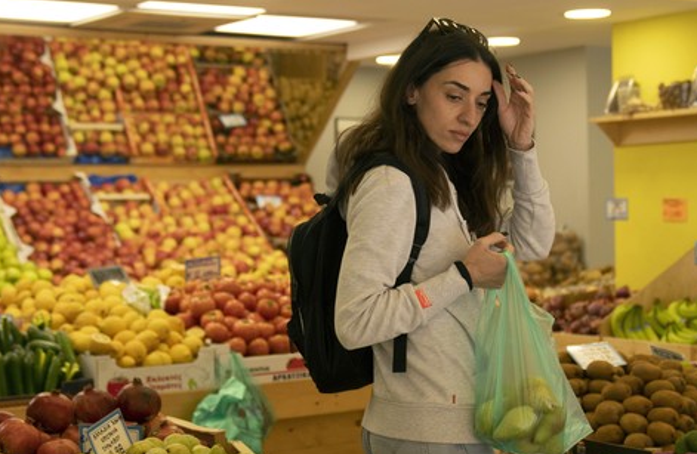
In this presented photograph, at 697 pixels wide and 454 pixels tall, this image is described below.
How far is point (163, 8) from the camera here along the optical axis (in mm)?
6439

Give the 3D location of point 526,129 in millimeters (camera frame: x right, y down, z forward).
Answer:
(421, -232, 3083)

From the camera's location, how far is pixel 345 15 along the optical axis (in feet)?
21.7

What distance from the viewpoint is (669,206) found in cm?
709

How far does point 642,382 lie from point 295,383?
1624 mm

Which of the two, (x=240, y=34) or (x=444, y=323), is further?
(x=240, y=34)

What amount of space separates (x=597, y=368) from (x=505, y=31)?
383 cm

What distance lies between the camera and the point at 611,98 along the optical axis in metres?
7.22

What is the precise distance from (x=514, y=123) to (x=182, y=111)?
205 inches

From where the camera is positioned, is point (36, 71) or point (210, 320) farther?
point (36, 71)

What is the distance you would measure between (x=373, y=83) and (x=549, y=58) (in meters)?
1.97

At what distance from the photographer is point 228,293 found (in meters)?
5.82

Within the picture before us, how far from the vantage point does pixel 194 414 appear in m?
5.13

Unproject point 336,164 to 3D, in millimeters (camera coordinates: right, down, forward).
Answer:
(-26, -139, 2935)

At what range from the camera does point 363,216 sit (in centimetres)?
268

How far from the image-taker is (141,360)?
204 inches

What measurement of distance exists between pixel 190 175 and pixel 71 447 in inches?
186

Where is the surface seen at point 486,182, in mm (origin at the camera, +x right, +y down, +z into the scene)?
(318, -103, 3004)

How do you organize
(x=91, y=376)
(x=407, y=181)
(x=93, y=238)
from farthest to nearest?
(x=93, y=238) > (x=91, y=376) > (x=407, y=181)

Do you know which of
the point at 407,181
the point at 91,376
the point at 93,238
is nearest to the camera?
the point at 407,181

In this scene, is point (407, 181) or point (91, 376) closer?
point (407, 181)

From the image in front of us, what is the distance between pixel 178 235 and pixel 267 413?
2.45 m

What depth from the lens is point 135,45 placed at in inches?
312
